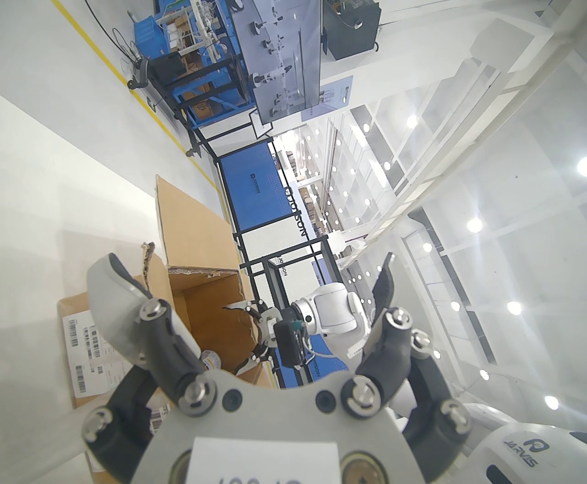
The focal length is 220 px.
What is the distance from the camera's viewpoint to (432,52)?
321.6 centimetres

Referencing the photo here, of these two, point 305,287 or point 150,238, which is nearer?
point 150,238

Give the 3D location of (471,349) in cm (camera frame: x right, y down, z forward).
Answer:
(428.6, 231.1, 465.2)

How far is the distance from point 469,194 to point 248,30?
4.788 m

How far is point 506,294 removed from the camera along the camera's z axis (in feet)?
13.418

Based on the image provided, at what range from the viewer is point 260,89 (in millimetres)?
2411

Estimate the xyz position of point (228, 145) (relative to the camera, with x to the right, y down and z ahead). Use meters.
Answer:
(-0.910, -1.751, 3.813)

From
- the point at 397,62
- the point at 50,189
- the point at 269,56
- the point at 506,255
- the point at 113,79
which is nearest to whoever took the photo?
the point at 50,189

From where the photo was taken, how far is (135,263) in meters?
0.418

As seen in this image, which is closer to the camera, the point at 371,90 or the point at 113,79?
the point at 113,79

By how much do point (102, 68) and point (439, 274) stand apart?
6402 millimetres

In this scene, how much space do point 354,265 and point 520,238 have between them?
328.2cm

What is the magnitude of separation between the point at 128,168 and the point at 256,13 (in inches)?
67.02

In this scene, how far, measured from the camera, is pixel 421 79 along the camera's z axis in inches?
142.87

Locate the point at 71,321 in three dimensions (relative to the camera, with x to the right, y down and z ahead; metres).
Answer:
(-0.245, 0.089, 0.242)

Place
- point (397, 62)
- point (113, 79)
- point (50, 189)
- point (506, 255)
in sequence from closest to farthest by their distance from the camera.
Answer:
point (50, 189), point (113, 79), point (397, 62), point (506, 255)

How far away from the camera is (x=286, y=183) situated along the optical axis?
367.3 centimetres

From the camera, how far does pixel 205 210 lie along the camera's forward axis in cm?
40.8

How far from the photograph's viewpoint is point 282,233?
3.462 metres

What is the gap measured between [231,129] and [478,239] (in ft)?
16.770

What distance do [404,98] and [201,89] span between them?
3794 mm

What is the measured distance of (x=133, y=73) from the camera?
2.001m

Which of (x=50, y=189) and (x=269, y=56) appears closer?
(x=50, y=189)
